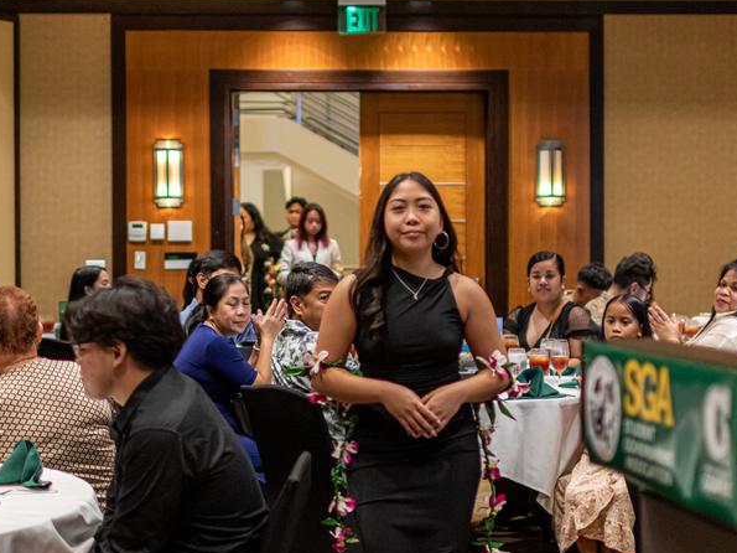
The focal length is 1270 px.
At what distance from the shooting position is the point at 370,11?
33.3 ft

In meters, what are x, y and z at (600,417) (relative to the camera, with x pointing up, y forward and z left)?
(-0.16, 1.43, -0.26)

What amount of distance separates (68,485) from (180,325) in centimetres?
73

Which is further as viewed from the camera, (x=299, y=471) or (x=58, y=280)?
(x=58, y=280)

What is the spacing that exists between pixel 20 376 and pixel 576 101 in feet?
25.3

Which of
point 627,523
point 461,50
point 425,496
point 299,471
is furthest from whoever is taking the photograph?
point 461,50

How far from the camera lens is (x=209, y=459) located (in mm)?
2712

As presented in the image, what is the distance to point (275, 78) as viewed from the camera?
10525mm

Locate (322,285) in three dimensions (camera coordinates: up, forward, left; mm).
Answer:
(-37, 5086, 184)

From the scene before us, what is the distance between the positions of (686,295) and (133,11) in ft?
17.0

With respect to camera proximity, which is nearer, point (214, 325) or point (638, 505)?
point (638, 505)

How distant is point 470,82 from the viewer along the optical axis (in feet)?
34.7

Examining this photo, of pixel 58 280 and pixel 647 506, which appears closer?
pixel 647 506

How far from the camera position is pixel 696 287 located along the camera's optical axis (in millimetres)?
10728

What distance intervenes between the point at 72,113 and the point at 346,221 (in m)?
6.81

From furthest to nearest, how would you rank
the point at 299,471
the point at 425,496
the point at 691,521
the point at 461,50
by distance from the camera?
the point at 461,50 → the point at 425,496 → the point at 299,471 → the point at 691,521

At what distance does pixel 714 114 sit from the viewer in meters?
10.7

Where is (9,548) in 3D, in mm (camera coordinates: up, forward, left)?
(-616, 2874, 813)

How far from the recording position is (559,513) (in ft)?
16.5

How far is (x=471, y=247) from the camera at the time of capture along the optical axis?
35.5 feet

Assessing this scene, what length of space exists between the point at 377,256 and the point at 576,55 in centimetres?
764

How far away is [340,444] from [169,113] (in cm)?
755

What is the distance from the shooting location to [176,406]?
271cm
